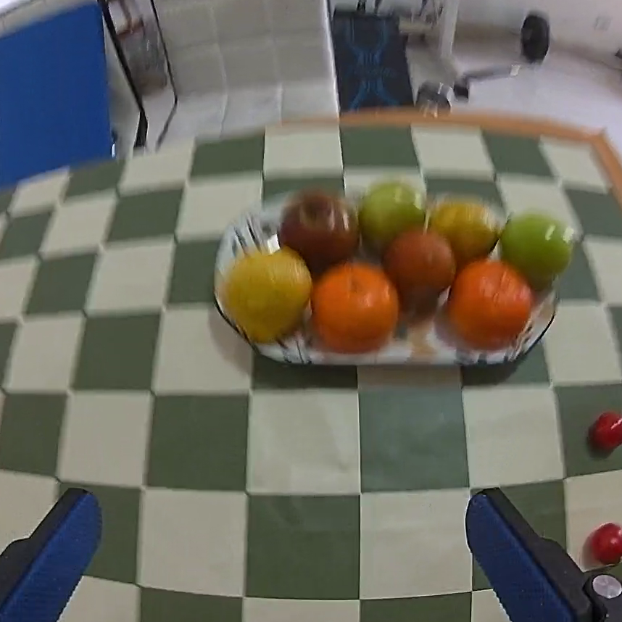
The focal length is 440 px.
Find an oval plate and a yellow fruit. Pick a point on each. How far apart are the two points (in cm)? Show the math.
Oval plate: at (279, 351), depth: about 31.1 cm
Yellow fruit: at (268, 293), depth: about 29.2 cm
Difference across the image: about 3.9 cm
Depth difference = 31.1 - 29.2 = 1.9 cm
Straight-line distance = sqrt(difference across the image^2 + depth difference^2) = sqrt(3.9^2 + 1.9^2) = 4.3 cm
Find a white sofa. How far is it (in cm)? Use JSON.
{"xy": [235, 29], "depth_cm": 80.5}
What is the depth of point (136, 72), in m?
1.629
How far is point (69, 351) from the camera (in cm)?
36.2
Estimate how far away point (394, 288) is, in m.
0.305
